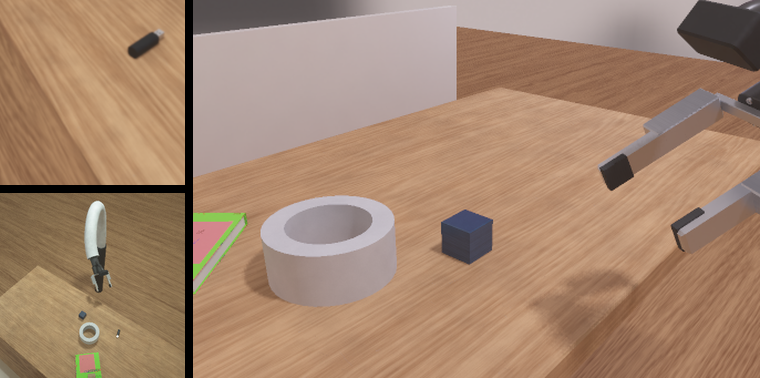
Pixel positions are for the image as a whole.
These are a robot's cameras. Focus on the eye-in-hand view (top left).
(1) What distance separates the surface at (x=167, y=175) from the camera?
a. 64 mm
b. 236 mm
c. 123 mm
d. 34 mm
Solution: b.
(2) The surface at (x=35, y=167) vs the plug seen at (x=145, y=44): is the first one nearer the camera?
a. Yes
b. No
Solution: b.
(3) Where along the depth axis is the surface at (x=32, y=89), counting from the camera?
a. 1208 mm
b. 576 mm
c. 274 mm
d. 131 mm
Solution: a.
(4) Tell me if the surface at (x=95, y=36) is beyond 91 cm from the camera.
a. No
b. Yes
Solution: a.
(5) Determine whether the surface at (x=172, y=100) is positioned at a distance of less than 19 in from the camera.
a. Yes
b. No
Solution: a.
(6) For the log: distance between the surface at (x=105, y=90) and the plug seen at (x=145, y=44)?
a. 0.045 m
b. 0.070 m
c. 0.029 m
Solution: b.
